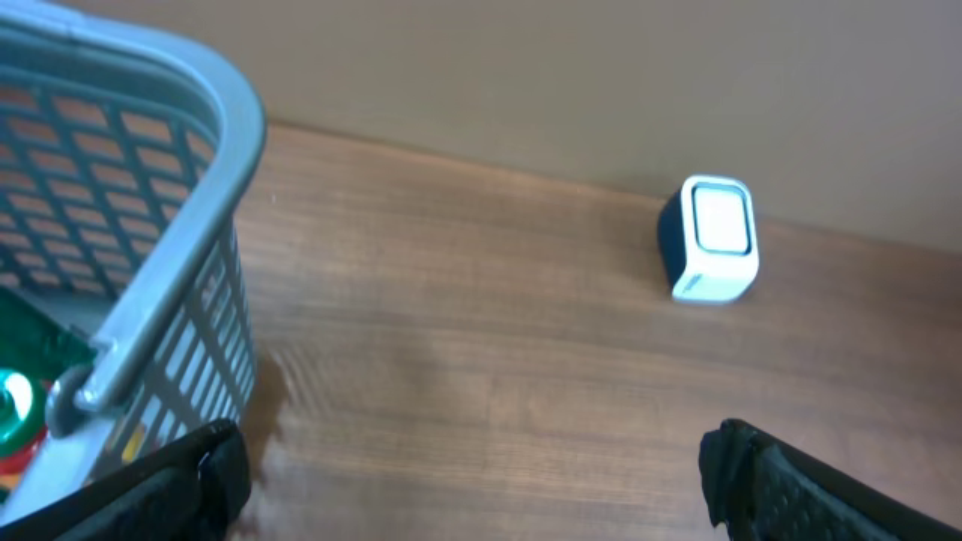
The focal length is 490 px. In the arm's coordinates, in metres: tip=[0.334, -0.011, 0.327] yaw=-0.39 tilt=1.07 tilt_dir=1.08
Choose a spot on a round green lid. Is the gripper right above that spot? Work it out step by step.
Round green lid: at (24, 426)
Spot straight below the gripper: below the picture
Error right in the picture ~ -0.237 m
Error up in the picture ~ 0.061 m
Picture right, in the arm's axes = (cos(yaw), sin(yaw)) = (cos(-0.39), sin(-0.39)) = (0.925, -0.380)
Picture up, in the arm's axes = (-sin(yaw), cos(yaw)) = (0.380, 0.925)
Move = error right * picture right + error up * picture up = -0.237 * (0.925, -0.380) + 0.061 * (0.380, 0.925) = (-0.196, 0.146) m
Goal = tip + move = (0.334, -0.011) + (-0.196, 0.146) = (0.138, 0.135) m
Distance to move = sqrt((-0.196)**2 + 0.146**2) = 0.244 m
Lined up (within 0.02 m)? 0.244 >= 0.02, so no
